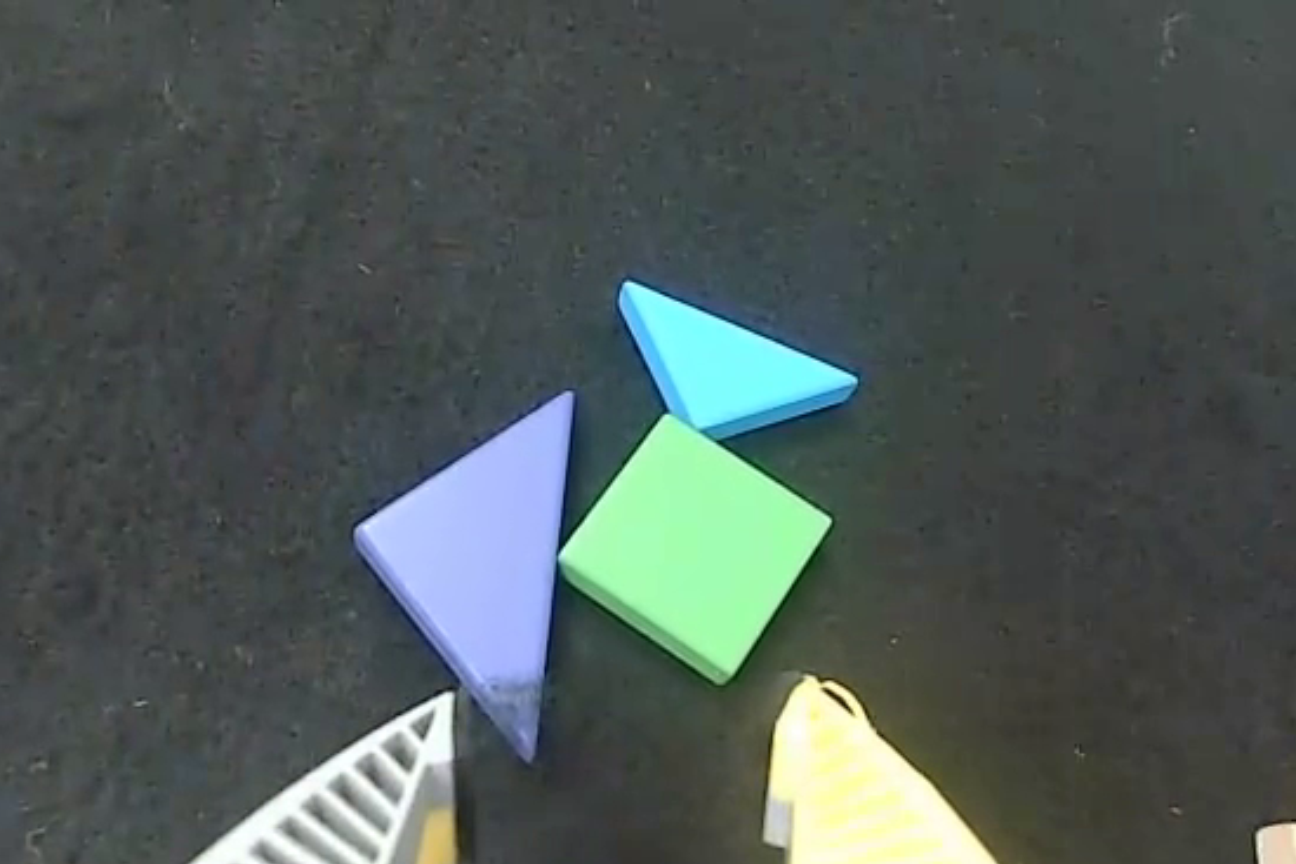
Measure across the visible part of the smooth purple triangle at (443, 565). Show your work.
Actual span ≈ 3.2 cm
Endpoints: (363, 557), (555, 577)
Span in pixels = √((555 - 363)² + (577 - 557)²) = 193 px
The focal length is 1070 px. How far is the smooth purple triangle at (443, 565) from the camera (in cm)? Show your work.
Depth = focal length · actual span / span in pixels = 1070 · 3.2 / 193 = 17.7 cm
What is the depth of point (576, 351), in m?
0.204
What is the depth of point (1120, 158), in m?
0.231
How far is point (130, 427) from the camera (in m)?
0.191
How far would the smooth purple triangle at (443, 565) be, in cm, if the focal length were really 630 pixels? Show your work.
Depth = focal length · actual span / span in pixels = 630 · 3.2 / 193 = 10.4 cm
